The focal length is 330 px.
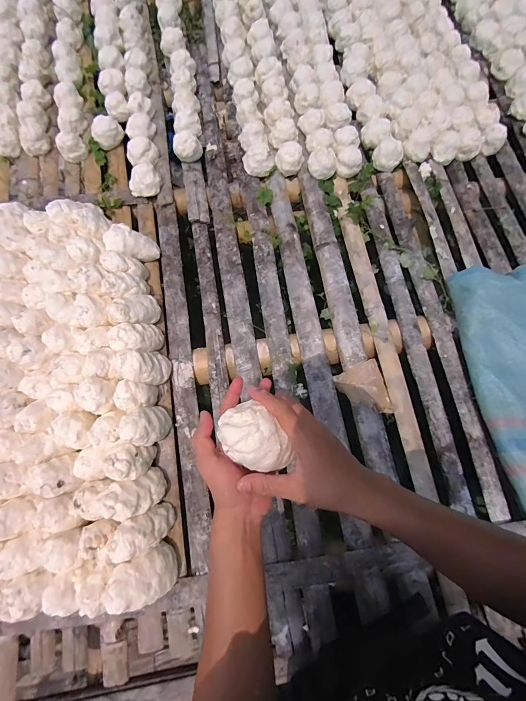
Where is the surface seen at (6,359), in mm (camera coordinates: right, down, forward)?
(-490, 17, 634)

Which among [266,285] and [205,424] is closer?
[205,424]

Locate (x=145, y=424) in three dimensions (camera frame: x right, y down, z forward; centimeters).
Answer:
(-20.6, 13.0, 58.1)

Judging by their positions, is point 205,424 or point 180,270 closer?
point 205,424

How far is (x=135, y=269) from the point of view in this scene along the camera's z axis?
2.358ft

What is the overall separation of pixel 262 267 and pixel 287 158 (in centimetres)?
29.4

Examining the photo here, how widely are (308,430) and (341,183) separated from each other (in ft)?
2.273

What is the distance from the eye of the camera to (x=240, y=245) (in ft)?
2.609

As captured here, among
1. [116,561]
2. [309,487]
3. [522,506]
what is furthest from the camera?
[522,506]

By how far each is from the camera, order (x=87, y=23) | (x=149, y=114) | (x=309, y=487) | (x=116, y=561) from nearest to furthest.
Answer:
(x=309, y=487)
(x=116, y=561)
(x=149, y=114)
(x=87, y=23)

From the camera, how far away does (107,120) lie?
83.3cm

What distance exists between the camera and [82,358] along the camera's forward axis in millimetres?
636

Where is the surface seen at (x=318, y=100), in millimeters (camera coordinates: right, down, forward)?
(141, -638, 848)

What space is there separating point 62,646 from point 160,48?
1.436 metres

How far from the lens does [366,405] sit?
2.178ft

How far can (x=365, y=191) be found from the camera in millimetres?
812

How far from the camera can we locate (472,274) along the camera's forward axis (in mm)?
679

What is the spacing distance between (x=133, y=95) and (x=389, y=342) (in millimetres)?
897

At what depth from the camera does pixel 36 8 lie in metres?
0.944

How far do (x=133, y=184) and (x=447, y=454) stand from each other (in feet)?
2.976

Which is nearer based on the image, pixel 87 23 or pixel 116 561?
pixel 116 561

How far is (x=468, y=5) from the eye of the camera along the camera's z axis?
97.2 cm

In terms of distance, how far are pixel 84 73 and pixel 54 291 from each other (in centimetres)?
69.0
